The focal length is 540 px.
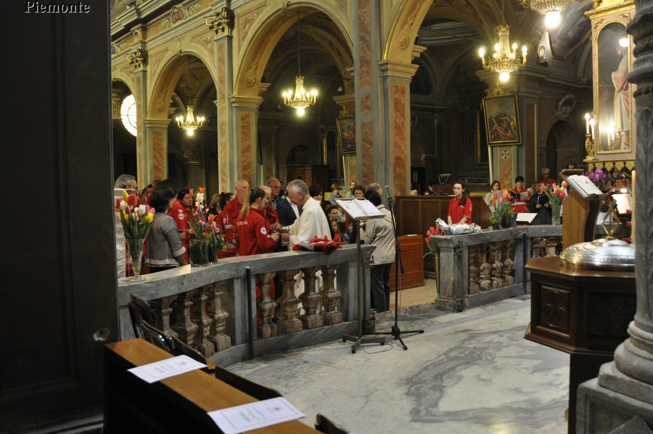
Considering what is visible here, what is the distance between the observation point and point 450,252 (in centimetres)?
682

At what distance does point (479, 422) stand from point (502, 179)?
11.9 metres

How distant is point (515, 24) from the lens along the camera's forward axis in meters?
13.5

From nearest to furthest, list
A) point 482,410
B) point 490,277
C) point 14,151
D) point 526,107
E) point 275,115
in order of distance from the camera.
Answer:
1. point 14,151
2. point 482,410
3. point 490,277
4. point 526,107
5. point 275,115

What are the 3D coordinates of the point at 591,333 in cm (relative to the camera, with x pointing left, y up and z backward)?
(-135, -59, -282)

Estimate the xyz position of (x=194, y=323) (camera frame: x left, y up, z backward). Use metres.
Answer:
(1.08, -0.88, -4.43)

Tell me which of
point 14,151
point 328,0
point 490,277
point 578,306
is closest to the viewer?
point 14,151

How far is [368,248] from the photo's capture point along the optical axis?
581cm

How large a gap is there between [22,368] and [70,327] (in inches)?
9.6

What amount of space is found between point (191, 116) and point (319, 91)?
6.91 m

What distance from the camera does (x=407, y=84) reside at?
10781 mm

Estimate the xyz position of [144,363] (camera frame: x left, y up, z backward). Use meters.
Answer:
(0.76, -0.61, -2.23)

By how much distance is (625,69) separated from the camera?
33.4 ft

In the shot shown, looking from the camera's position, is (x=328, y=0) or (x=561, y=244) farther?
(x=328, y=0)

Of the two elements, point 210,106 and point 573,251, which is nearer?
point 573,251

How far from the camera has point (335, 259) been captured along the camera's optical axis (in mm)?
5481

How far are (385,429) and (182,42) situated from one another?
1558 cm

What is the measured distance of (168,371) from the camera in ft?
6.96

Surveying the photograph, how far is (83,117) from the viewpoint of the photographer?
2399mm

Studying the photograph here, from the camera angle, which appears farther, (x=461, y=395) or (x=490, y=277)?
(x=490, y=277)

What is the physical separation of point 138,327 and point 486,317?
4315 millimetres

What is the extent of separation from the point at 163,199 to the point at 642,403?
3886 millimetres

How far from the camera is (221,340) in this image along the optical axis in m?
4.56
